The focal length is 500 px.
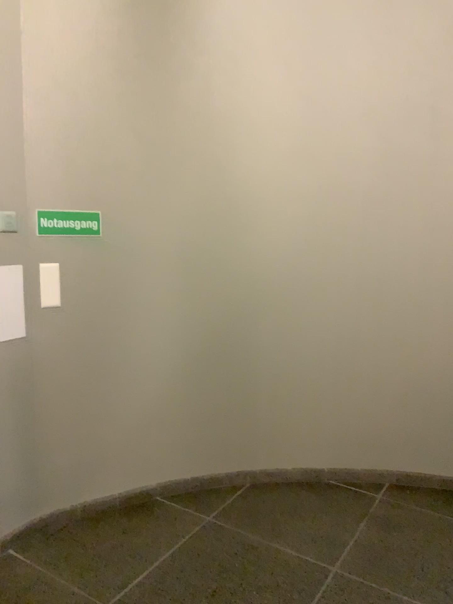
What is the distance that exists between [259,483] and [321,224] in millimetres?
1525

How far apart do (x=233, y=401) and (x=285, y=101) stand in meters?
1.67

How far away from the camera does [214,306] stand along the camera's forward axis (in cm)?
276

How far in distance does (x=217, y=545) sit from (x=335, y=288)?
4.83 ft

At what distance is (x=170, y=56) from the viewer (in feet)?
8.13

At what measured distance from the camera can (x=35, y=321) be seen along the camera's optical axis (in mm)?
2326

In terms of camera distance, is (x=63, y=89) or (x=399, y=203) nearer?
(x=63, y=89)

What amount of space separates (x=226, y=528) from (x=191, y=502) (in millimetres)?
302

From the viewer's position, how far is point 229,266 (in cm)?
275

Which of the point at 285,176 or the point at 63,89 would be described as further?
the point at 285,176

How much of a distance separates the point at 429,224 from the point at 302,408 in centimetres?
127

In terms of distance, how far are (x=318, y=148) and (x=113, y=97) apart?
1.10m

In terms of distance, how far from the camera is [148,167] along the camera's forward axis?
252 cm

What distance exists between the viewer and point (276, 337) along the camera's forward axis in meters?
2.87

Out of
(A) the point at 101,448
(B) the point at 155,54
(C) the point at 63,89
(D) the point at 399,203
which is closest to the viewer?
(C) the point at 63,89

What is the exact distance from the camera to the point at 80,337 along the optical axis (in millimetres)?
2471

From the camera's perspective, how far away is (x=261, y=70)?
2.62 meters

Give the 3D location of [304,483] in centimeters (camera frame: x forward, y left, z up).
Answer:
(291, -46, -109)

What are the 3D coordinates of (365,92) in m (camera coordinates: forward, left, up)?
(2.69, -0.75, 1.09)

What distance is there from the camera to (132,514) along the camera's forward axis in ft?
8.45

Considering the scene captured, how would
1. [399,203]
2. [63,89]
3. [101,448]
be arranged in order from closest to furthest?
[63,89] < [101,448] < [399,203]

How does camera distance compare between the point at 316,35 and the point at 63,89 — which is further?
the point at 316,35

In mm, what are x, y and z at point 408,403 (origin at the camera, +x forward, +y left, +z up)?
(2939, -1068, -632)
